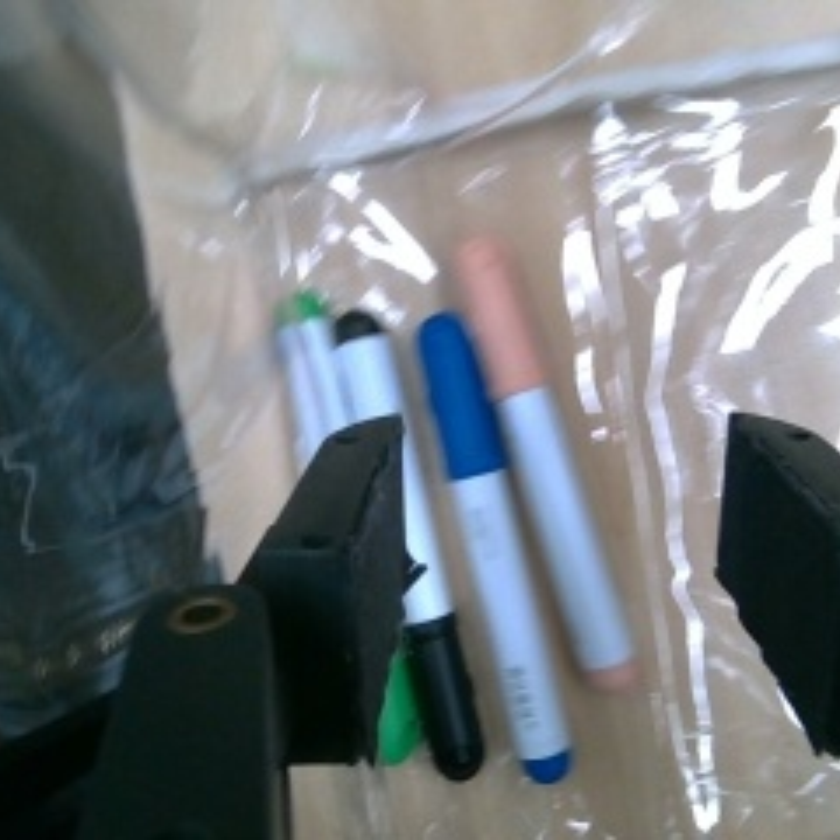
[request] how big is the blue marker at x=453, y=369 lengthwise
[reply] Roughly 0.136m
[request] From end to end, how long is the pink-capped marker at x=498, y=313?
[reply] Roughly 0.138m
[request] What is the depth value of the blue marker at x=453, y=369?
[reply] Roughly 0.214m
